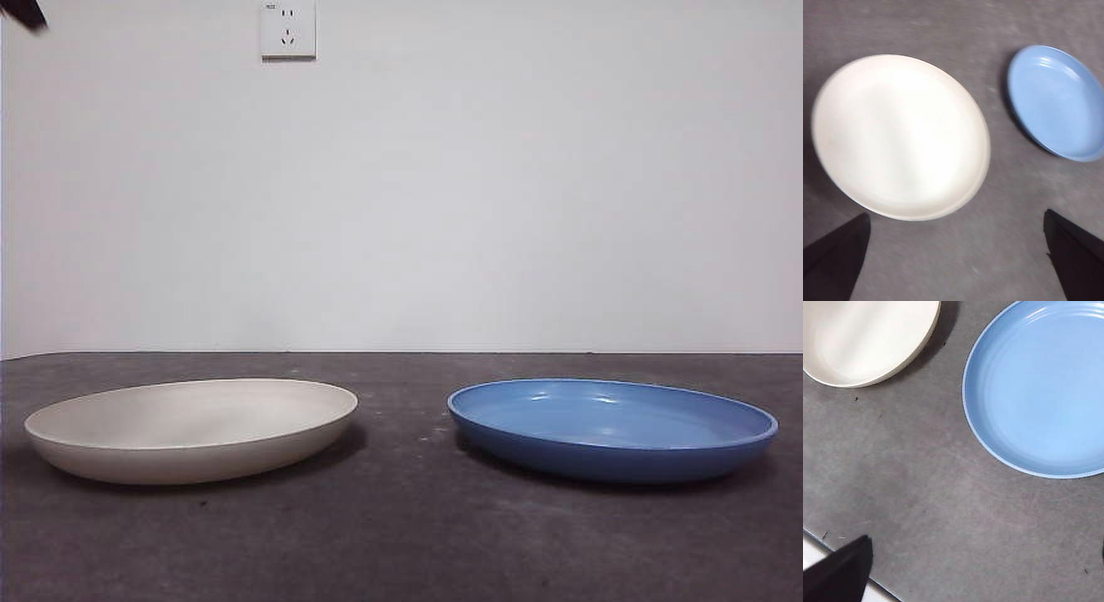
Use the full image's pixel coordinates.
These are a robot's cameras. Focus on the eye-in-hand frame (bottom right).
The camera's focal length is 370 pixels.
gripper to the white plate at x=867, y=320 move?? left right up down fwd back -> left by 14.8 centimeters / up by 6.5 centimeters / forward by 38.4 centimeters
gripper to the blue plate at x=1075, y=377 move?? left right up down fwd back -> right by 8.5 centimeters / up by 1.5 centimeters / forward by 25.6 centimeters
